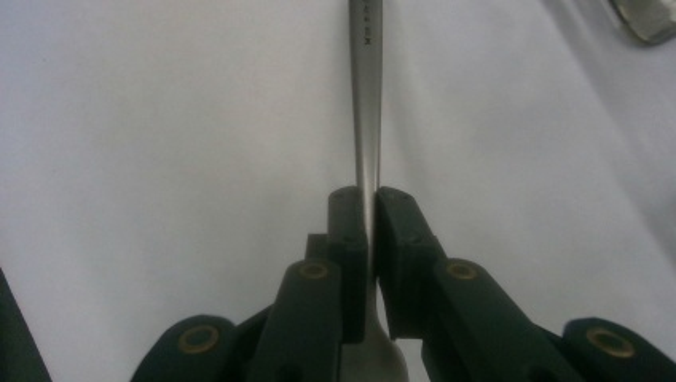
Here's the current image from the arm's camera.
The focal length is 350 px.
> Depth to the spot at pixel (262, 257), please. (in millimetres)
141 mm
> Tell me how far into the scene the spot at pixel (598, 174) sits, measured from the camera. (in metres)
0.140 m
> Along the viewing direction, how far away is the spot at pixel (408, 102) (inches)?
5.7 in
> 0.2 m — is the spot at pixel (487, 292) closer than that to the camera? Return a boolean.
true
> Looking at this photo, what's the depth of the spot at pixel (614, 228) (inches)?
5.5 in
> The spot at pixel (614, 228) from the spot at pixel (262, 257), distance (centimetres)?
14.3 cm
